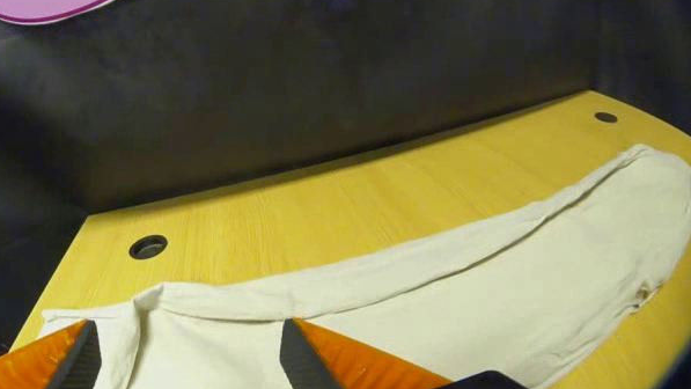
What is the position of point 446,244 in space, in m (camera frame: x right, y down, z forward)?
(0.105, 0.056, 0.363)

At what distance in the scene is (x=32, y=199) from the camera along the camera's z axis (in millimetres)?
377

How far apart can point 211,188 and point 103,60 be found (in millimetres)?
262

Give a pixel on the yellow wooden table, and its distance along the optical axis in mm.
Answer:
[330,217], 459 mm

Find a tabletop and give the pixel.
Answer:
(148, 247)

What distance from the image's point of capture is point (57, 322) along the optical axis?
11.03 inches

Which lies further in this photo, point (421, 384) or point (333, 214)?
point (333, 214)

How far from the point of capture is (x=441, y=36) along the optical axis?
0.509 metres

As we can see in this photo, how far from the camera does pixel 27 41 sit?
26.0 cm

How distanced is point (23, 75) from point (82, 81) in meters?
0.076

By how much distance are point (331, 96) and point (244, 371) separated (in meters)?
0.390

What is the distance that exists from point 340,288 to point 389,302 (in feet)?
0.156

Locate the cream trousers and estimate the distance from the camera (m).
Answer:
(434, 309), 0.287 m

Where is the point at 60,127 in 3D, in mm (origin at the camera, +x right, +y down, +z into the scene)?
(-341, -92, 345)

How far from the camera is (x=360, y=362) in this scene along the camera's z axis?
117mm

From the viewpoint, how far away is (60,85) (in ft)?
1.029

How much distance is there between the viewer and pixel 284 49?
41.6 centimetres

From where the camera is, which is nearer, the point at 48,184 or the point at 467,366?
the point at 467,366

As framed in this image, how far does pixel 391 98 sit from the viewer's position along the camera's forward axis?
0.535 m

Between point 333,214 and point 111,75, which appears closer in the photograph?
point 111,75
